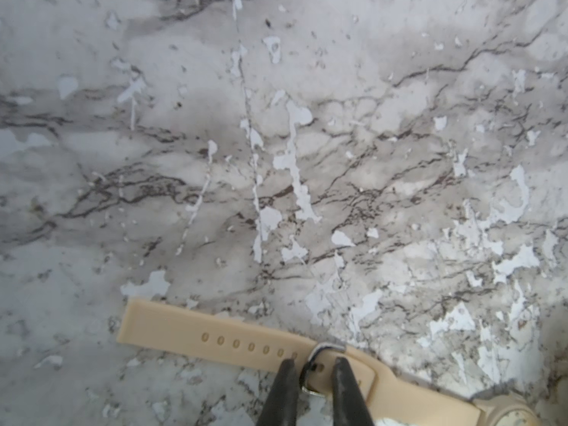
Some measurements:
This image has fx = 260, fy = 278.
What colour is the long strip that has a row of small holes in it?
The strip is a pale beige or tan colour.
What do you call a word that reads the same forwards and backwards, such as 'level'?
A word like that is called a palindrome.
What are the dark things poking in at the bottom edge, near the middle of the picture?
They look like the tips of the gripper's fingers.
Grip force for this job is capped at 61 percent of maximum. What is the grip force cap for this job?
The grip force is capped at 61 percent of maximum.
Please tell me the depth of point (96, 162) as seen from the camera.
About 9.2 cm.
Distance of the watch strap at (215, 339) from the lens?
About 9.3 cm.
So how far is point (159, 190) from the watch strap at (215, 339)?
About 5.3 cm.
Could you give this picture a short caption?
Gripper over a buckled strap on worn marbling
